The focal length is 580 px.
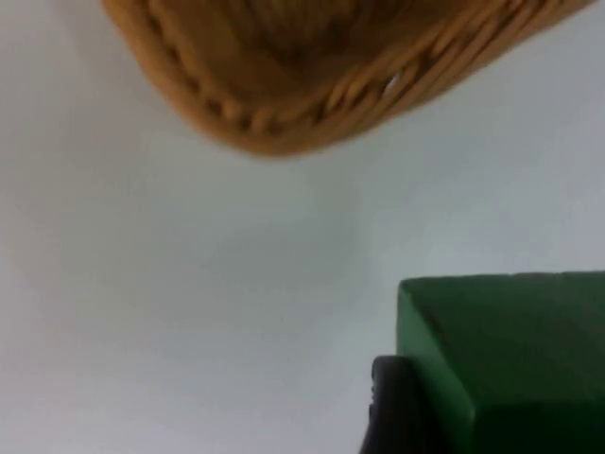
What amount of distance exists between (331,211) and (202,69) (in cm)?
8.8

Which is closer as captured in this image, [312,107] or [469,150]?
[312,107]

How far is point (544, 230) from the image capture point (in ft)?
0.749

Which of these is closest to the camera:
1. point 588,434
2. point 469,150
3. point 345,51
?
point 588,434

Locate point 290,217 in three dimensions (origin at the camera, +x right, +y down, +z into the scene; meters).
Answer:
(-0.006, -0.008, 0.216)

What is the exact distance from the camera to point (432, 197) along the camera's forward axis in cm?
22.1

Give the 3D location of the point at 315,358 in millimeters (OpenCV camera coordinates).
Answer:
(3, 47, 222)

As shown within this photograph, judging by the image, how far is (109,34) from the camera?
0.658 feet

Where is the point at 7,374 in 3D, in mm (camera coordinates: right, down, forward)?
(-106, 49, 208)

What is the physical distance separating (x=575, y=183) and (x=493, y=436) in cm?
17.4

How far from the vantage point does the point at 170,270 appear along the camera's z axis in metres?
0.212

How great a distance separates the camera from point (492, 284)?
0.115 m

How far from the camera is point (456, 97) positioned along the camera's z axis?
0.717 ft

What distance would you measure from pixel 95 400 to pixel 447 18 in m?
0.174

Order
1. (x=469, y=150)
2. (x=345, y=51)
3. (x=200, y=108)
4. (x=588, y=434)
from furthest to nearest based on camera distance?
(x=469, y=150) → (x=345, y=51) → (x=200, y=108) → (x=588, y=434)

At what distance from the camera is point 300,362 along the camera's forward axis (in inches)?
8.71

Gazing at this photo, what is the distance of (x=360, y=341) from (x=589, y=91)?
130mm

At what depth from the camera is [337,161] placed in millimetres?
215

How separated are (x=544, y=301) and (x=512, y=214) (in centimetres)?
12.7

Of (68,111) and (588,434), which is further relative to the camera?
(68,111)

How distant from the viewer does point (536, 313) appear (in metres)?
0.102

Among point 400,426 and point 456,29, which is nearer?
point 400,426
